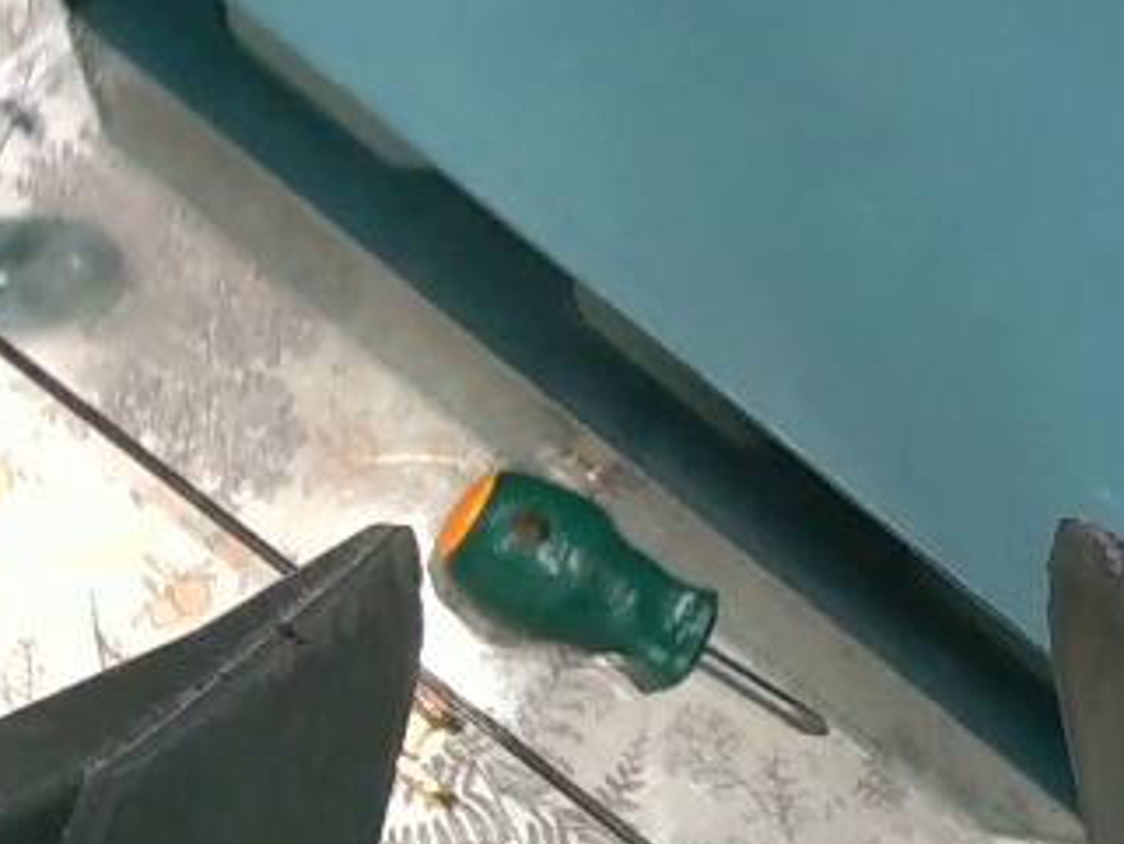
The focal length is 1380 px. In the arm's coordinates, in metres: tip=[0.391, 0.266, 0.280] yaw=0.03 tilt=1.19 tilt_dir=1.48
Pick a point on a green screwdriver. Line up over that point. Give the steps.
Green screwdriver: pixel (590, 576)
Going straight down, the gripper lands at: (474, 711)
Gap right in the picture ~ 0.011 m
Gap up in the picture ~ 0.022 m
Picture right, in the arm's axes = (cos(yaw), sin(yaw)) = (cos(0.03), sin(0.03)) = (1.000, 0.030)
Picture up, in the arm's axes = (-sin(yaw), cos(yaw)) = (-0.030, 1.000)
Move = gap right * picture right + gap up * picture up = 0.011 * (1.000, 0.030) + 0.022 * (-0.030, 1.000) = (0.010, 0.022) m
New position = tip + move = (0.391, 0.266) + (0.010, 0.022) = (0.401, 0.288) m
Length of the move = sqrt(0.010**2 + 0.022**2) = 0.024 m
Lined up before the move (within 0.02 m)? 0.024 >= 0.02, so no
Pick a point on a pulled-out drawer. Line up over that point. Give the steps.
Pulled-out drawer: pixel (225, 351)
Going straight down, the gripper lands at: (474, 711)
Gap right in the picture ~ -0.078 m
Gap up in the picture ~ 0.098 m
Picture right, in the arm's axes = (cos(yaw), sin(yaw)) = (cos(0.03), sin(0.03)) = (1.000, 0.030)
Picture up, in the arm's axes = (-sin(yaw), cos(yaw)) = (-0.030, 1.000)
Move = gap right * picture right + gap up * picture up = -0.078 * (1.000, 0.030) + 0.098 * (-0.030, 1.000) = (-0.081, 0.096) m
New position = tip + move = (0.391, 0.266) + (-0.081, 0.096) = (0.310, 0.362) m
Length of the move = sqrt((-0.081)**2 + 0.096**2) = 0.126 m
Lined up before the move (within 0.02 m)? 0.126 >= 0.02, so no
